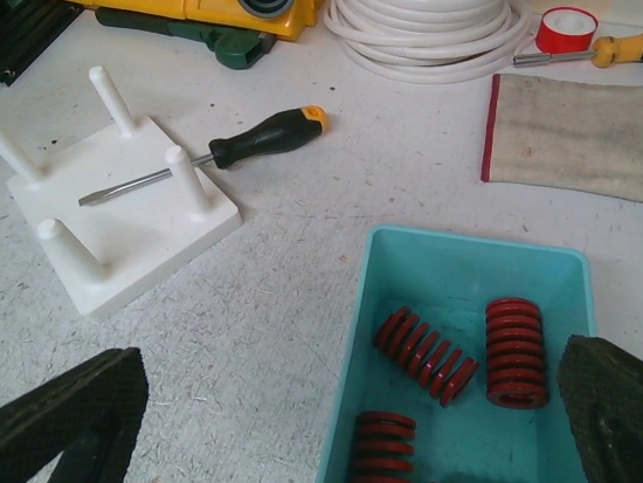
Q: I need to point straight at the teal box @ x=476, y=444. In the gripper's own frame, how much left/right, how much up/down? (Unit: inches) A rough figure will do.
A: right 3 inches / down 6 inches
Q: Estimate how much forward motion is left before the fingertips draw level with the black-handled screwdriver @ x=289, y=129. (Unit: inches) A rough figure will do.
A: roughly 11 inches
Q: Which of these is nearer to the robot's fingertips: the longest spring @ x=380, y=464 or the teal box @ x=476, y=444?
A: the longest spring
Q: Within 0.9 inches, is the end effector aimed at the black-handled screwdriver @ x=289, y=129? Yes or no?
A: no
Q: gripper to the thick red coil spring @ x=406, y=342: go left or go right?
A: right
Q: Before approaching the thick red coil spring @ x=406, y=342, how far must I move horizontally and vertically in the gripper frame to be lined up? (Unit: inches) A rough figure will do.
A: right 1 inch, down 4 inches
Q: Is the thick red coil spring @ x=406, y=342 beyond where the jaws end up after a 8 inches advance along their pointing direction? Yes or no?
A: no
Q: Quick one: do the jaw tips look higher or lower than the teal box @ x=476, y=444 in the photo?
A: higher
